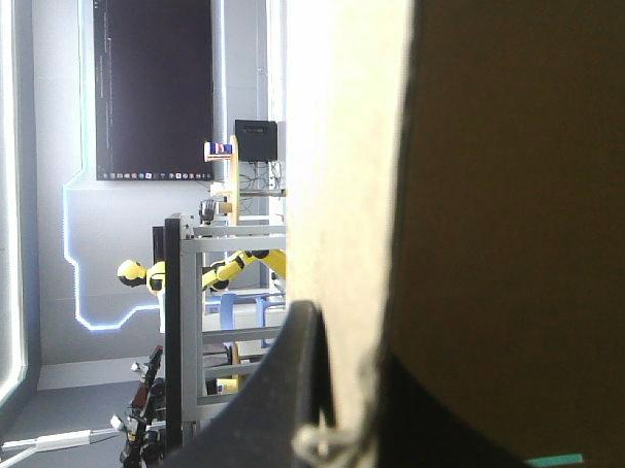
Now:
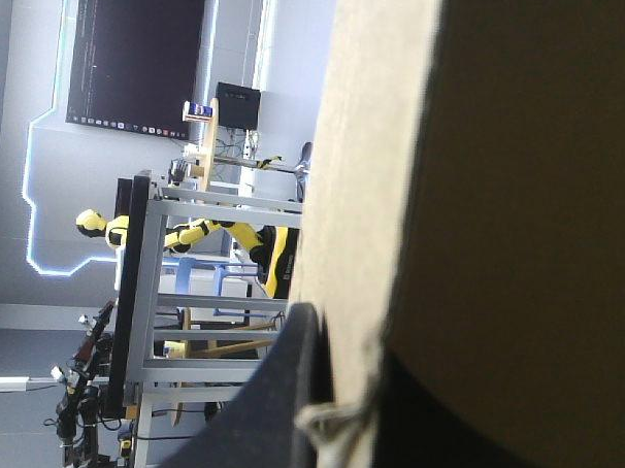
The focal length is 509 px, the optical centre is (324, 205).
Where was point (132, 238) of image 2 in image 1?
[170, 280]
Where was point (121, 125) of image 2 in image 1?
[148, 175]
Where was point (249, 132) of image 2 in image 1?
[271, 163]
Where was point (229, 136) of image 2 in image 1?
[252, 170]
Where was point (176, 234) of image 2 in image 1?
[214, 271]
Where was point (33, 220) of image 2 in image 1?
[78, 278]
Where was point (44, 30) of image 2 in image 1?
[66, 96]
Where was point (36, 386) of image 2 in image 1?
[98, 438]
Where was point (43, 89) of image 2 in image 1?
[72, 152]
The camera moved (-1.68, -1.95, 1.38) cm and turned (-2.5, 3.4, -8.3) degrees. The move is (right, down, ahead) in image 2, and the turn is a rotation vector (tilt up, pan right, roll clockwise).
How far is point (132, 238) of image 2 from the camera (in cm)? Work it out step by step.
Same point in image 1: (170, 280)
Lens distortion: small
With the camera's turn undone = (170, 280) rotated by (2.5, -3.4, 8.3) degrees = (129, 233)
Shift in y = 233 - 238 = -5 px, too small to triangulate
Depth ≈ 199.2 cm
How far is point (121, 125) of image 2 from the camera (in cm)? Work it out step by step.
Same point in image 1: (148, 175)
Lens distortion: small
With the camera's turn undone = (148, 175) rotated by (2.5, -3.4, 8.3) degrees = (121, 124)
Shift in y = 124 - 125 = -1 px, too small to triangulate
Depth ≈ 550.9 cm
